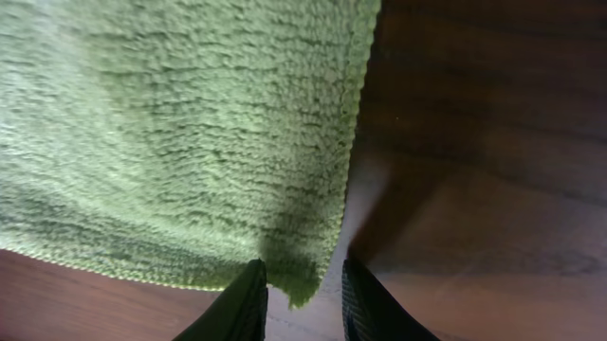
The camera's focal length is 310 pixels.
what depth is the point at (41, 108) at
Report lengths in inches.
Around 3.2 inches.
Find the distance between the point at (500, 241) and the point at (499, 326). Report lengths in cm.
Around 3.7 centimetres.
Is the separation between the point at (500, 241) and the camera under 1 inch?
No.
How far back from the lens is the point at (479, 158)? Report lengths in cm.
Around 6.9 centimetres.
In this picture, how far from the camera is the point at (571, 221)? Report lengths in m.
Around 0.072 metres.
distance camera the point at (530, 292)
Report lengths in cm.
Around 8.6 centimetres.
